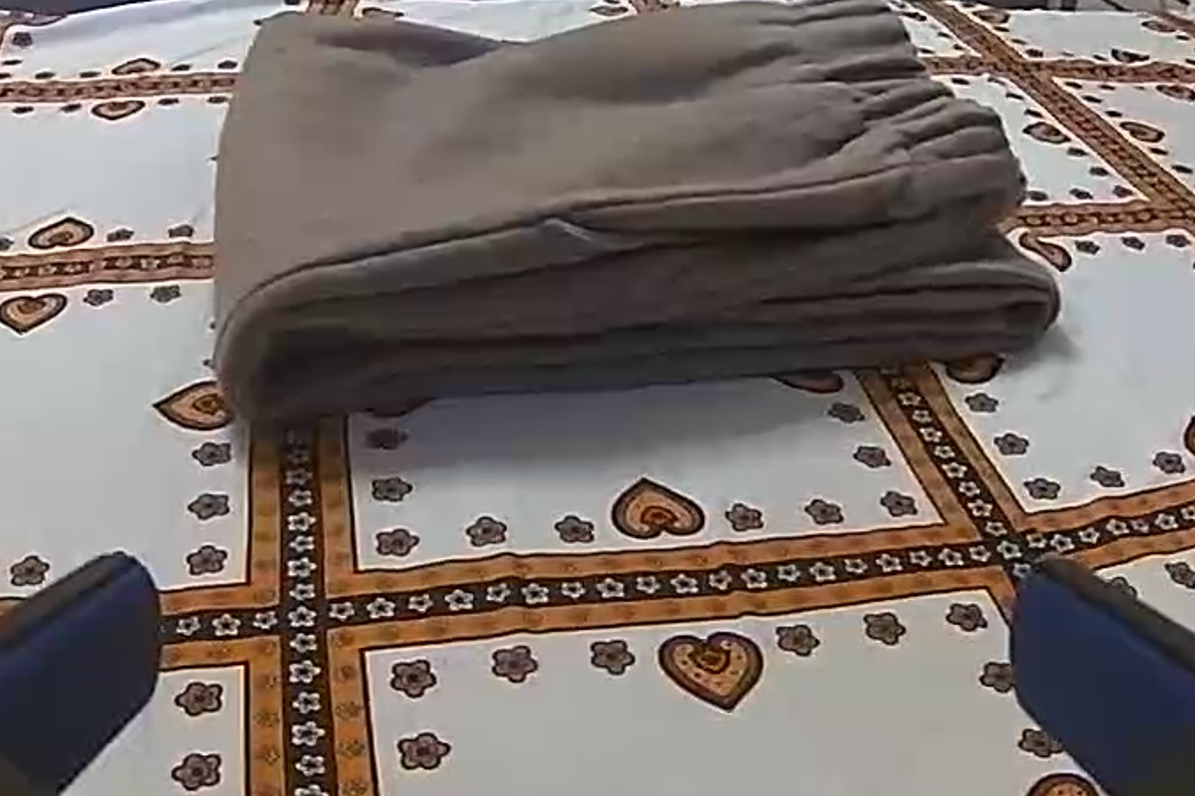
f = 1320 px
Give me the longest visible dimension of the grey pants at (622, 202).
11.0 inches
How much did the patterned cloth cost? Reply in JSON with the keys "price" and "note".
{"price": null, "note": "The photo doesn't show what the cloth cost, so I can't tell."}
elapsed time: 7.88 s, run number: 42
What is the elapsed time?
7.88 s
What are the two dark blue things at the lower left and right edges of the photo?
They are the fingers of the gripper.
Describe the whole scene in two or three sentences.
A folded grey-brown garment lies on a white cloth printed with orange and dark bands, hearts and small flowers. Two dark blue gripper fingers reach in from the lower left and lower right corners. The gripper isn't holding anything.
